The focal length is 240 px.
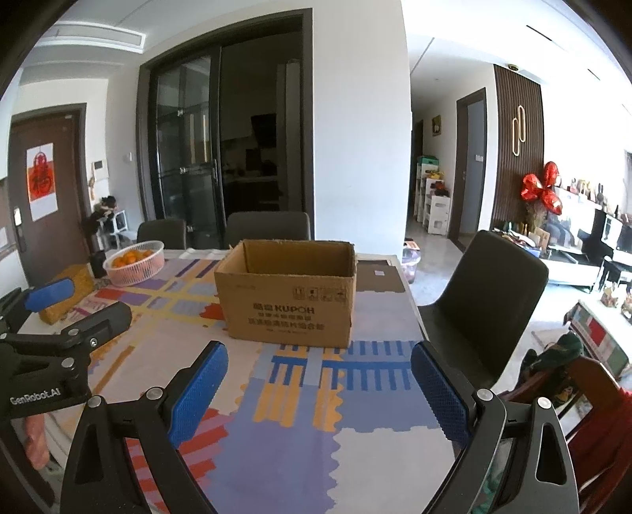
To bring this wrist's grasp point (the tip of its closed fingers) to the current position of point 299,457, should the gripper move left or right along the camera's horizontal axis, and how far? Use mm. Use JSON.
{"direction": "left", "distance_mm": 26}

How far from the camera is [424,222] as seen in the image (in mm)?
3698

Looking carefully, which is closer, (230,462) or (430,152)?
(230,462)

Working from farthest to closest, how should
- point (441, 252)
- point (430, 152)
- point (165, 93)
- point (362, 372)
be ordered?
point (430, 152) → point (441, 252) → point (165, 93) → point (362, 372)

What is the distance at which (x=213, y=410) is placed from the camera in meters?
0.298

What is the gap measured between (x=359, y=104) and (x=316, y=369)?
4.764 feet

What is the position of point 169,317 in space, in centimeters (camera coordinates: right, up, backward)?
(-36.1, -10.9, -49.8)

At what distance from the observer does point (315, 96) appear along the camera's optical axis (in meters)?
1.206

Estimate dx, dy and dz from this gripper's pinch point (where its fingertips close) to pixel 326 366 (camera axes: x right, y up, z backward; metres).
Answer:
(0.011, -0.123, -0.262)

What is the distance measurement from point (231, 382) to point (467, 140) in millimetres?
3869

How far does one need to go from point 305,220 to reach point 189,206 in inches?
54.99

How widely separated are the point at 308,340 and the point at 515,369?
4.888 ft

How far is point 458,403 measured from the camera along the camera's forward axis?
6.7 centimetres

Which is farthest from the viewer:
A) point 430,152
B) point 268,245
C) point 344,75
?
point 430,152

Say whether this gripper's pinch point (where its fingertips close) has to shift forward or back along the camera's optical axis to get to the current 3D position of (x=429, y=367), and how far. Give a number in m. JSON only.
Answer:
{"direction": "back", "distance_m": 0.037}

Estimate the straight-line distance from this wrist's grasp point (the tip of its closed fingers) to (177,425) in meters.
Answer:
0.086

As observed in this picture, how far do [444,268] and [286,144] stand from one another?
202.5 cm

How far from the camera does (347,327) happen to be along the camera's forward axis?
400mm

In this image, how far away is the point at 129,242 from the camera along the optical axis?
171.0cm

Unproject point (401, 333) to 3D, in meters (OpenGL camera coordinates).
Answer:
(0.165, -0.122, -0.459)

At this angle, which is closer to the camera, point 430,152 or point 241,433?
point 241,433

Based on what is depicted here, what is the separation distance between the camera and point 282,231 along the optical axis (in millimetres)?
954

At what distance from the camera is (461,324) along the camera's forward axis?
0.727 meters

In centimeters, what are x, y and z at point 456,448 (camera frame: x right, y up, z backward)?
(18.6, -24.0, -22.6)

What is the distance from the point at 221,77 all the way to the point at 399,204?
1656 millimetres

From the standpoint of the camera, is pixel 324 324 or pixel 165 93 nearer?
pixel 324 324

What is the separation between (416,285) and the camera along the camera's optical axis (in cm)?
211.0
